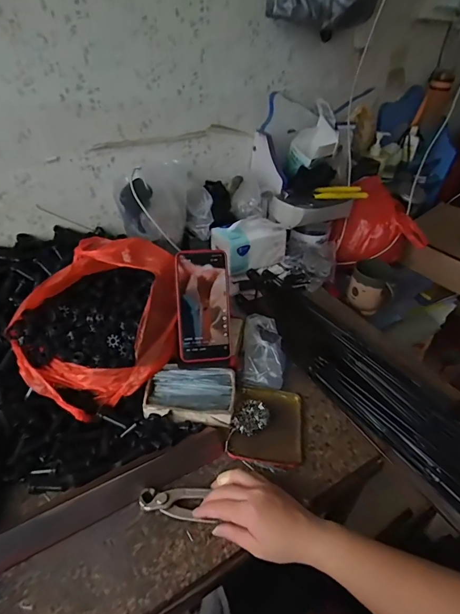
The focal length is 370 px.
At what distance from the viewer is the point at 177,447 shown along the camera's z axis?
1.617ft

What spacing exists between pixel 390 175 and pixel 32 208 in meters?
1.030

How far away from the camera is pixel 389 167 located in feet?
3.789

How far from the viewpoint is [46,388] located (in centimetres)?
48.7

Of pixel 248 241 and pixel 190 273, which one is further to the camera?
pixel 248 241

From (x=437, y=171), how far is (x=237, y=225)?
3.022 ft

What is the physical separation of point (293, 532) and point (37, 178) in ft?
2.345

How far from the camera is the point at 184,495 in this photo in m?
0.447

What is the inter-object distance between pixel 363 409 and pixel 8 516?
48.7 centimetres

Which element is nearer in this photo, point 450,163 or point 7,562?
point 7,562

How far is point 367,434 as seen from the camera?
0.543 meters

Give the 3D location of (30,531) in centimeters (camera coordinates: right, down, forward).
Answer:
(-21.9, 24.6, 40.6)

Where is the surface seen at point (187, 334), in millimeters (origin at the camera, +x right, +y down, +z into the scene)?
(-63, 40, 551)

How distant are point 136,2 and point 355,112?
64.9 centimetres

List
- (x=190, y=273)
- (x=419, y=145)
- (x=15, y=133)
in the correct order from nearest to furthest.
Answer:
1. (x=190, y=273)
2. (x=15, y=133)
3. (x=419, y=145)

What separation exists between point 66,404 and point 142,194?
0.405 metres

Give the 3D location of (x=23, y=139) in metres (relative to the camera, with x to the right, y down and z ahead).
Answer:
(-0.362, -0.293, 0.652)

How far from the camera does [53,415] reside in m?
0.507

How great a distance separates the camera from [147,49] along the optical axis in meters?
0.673

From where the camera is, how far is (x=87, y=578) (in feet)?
1.275

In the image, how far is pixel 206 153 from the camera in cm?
86.6

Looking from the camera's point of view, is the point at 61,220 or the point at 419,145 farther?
the point at 419,145

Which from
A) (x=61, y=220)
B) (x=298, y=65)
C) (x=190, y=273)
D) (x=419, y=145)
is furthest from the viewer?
(x=419, y=145)
